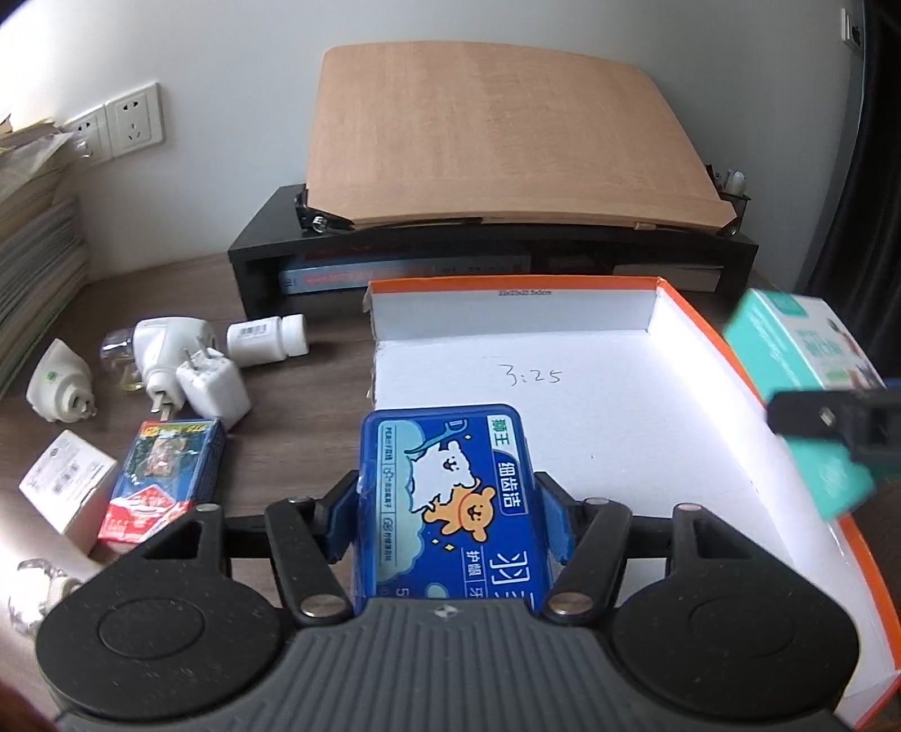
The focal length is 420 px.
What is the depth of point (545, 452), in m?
0.223
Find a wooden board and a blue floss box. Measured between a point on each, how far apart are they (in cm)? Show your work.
Wooden board: at (423, 128), depth ~ 30.3 cm
Blue floss box: at (451, 517), depth ~ 11.8 cm
Gap in the image plane ~ 25.3 cm
Depth gap = 30.3 - 11.8 = 18.5 cm
Distance = sqrt(gap in the image plane**2 + depth gap**2) = sqrt(25.3**2 + 18.5**2) = 31.3 cm
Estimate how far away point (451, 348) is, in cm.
29.2
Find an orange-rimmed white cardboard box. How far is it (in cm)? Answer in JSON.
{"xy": [636, 405], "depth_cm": 25.0}
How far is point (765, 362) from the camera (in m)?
0.134
